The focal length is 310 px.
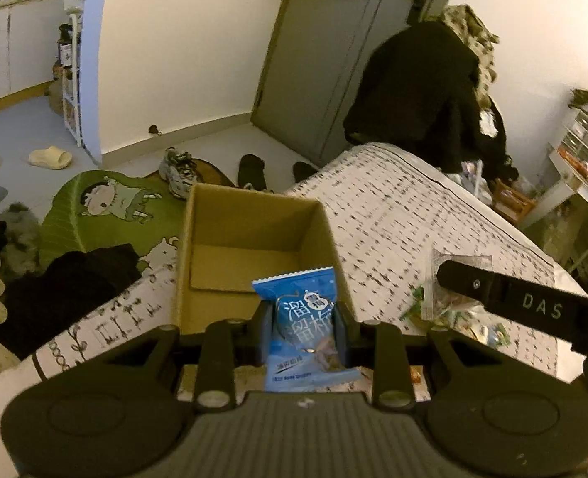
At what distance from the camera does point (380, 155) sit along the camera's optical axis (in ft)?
2.281

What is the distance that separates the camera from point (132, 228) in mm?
929

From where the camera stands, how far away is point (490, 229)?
609 mm

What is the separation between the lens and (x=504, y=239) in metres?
0.601

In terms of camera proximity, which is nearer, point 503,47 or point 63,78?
point 503,47

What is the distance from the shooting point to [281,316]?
0.134 m

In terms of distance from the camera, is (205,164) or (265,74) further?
(265,74)

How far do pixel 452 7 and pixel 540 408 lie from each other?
102.6 centimetres

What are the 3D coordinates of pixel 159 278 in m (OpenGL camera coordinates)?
(-0.155, -0.045, -0.331)

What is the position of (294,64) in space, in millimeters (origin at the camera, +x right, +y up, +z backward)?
(-3, 873, -1373)

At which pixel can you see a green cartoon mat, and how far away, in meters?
(99, 206), 0.945 meters

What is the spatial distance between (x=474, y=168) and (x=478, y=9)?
669 mm

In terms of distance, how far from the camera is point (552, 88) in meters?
0.727

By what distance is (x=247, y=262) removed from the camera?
38.5cm

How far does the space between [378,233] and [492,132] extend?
0.594 metres

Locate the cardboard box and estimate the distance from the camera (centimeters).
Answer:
(208, 257), 37.2 centimeters

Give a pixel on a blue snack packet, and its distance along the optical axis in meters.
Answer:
(305, 331), 0.131 meters

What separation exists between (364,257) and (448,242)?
0.199 m

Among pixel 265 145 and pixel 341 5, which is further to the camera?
pixel 265 145

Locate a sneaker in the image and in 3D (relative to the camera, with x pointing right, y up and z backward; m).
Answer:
(179, 169), at (-0.421, 0.253, -1.063)

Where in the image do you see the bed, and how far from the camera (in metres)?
(412, 215), 0.564 metres

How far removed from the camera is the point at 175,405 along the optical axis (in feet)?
0.182
